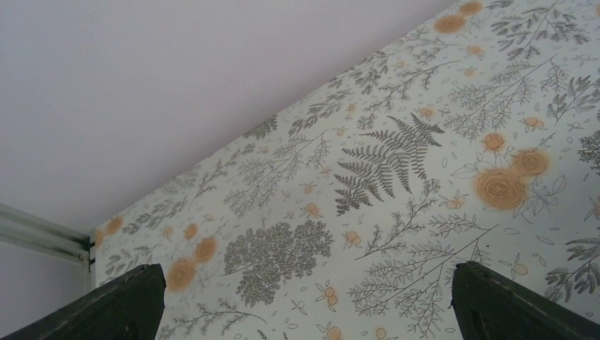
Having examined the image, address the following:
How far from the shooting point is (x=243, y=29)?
363mm

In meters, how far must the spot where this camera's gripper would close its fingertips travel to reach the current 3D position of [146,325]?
0.05

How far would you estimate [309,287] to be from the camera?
31.0 cm

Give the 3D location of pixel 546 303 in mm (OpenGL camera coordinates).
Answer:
(52, -28, -64)

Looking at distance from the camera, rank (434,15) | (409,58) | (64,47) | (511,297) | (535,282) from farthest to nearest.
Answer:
(434,15) → (409,58) → (64,47) → (535,282) → (511,297)

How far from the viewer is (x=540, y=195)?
11.16 inches

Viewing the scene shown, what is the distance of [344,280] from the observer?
0.993ft

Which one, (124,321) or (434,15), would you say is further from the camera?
(434,15)

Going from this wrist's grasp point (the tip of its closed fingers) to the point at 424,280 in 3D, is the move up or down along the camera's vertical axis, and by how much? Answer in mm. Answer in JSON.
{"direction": "down", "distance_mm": 68}

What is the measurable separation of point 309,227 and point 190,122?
22.2 centimetres

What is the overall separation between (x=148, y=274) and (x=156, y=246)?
356 millimetres

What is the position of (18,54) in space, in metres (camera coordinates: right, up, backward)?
(-0.270, 0.109, -0.289)

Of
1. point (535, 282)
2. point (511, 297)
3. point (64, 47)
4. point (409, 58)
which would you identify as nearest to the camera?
point (511, 297)

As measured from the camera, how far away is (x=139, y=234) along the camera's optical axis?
42.4 centimetres

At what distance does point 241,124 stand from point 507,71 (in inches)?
13.96

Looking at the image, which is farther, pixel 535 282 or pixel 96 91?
pixel 96 91

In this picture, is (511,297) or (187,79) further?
(187,79)

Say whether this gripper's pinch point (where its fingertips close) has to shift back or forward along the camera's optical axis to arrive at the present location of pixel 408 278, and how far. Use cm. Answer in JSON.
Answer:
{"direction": "forward", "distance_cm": 19.0}

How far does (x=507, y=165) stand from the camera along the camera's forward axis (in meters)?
0.31

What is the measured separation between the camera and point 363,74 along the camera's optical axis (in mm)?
441

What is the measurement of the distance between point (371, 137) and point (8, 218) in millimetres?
474

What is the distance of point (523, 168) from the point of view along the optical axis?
301 mm

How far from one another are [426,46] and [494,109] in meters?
0.14

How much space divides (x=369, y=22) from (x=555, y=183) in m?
0.30

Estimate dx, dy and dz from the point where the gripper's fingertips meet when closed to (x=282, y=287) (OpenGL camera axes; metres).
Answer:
(-0.021, -0.089, -0.225)

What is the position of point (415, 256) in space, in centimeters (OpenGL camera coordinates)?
(11.0, -8.4, -29.3)

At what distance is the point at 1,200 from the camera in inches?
15.22
